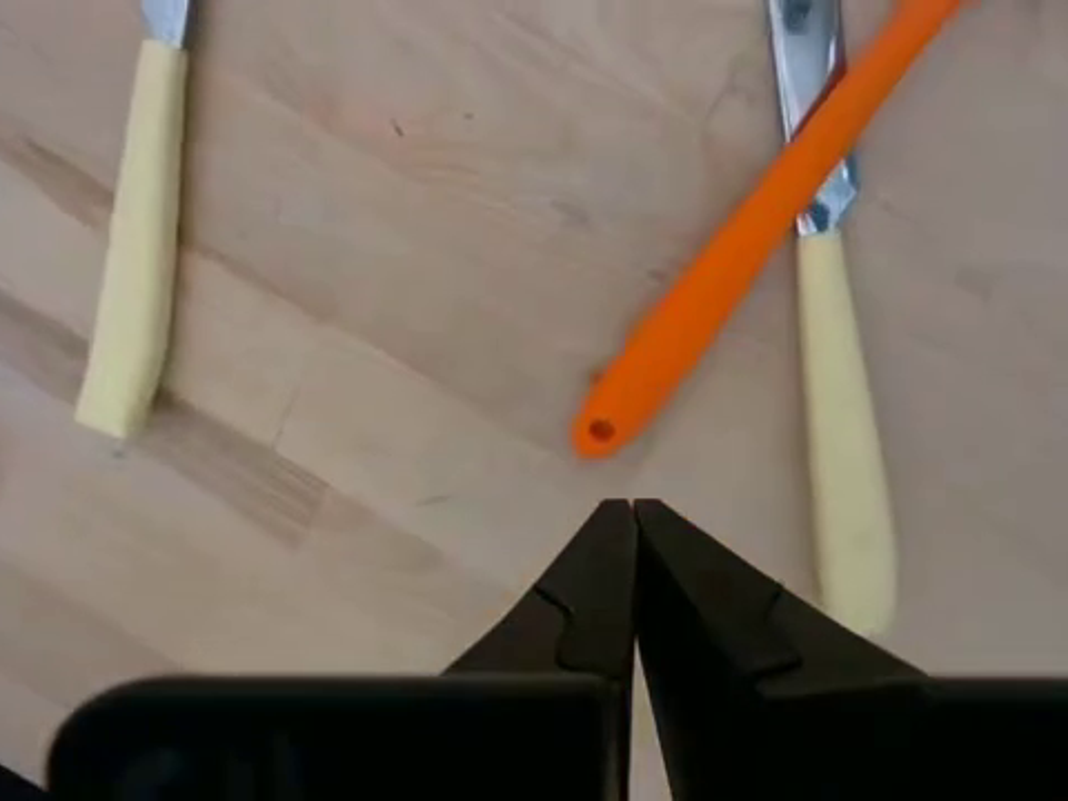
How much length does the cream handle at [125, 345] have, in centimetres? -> 11.4 centimetres
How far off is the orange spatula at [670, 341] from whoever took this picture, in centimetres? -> 18.9 centimetres
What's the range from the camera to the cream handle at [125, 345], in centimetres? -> 21.1 centimetres
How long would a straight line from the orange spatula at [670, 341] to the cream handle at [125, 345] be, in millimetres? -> 159 millimetres
